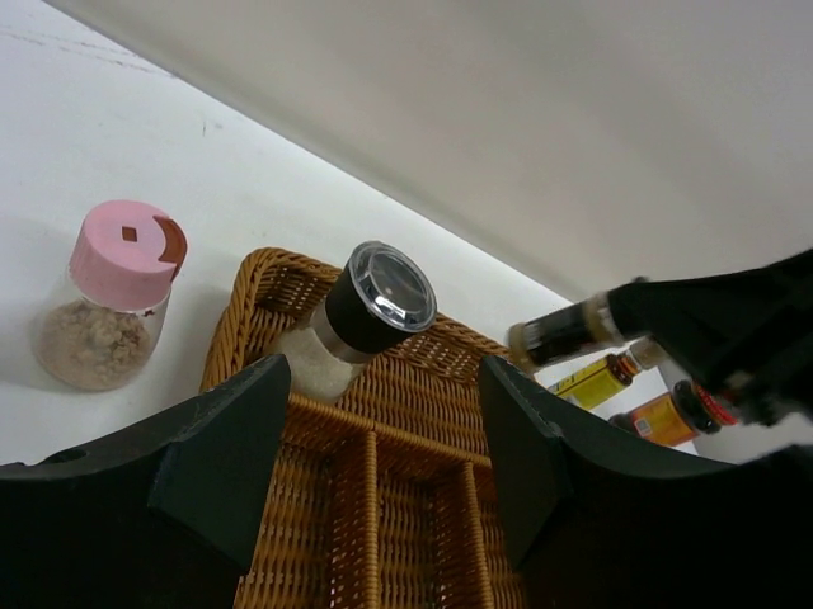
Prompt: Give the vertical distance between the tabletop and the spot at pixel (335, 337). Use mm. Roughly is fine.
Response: 96

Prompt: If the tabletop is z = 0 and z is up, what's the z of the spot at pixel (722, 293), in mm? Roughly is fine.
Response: 252

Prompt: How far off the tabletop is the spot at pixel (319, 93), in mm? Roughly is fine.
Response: 54

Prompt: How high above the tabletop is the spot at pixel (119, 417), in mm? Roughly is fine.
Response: 0

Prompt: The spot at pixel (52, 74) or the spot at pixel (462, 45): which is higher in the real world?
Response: spot at pixel (462, 45)

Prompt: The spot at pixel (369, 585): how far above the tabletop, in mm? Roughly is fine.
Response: 60

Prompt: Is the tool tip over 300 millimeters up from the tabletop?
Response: nope

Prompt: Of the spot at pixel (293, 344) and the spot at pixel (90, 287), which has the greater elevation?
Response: spot at pixel (90, 287)

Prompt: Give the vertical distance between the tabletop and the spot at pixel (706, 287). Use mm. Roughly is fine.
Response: 247

